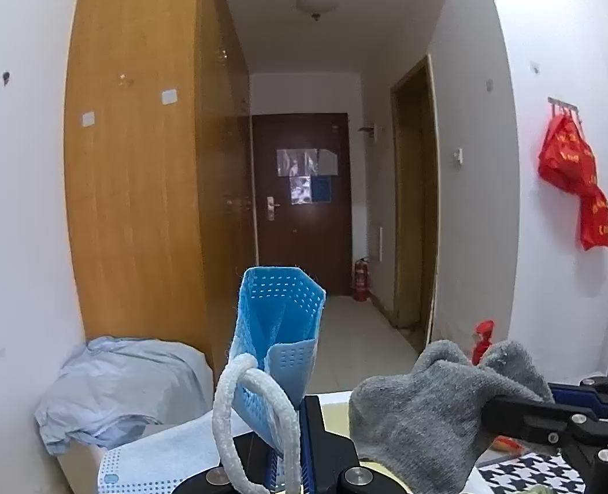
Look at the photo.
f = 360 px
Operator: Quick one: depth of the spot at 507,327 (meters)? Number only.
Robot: 1.331
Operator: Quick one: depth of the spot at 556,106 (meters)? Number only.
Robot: 1.209
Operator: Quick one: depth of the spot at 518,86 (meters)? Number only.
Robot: 1.196
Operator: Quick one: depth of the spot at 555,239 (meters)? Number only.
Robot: 1.279
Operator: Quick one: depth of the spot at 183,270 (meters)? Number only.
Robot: 1.319
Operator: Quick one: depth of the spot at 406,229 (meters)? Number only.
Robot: 2.794
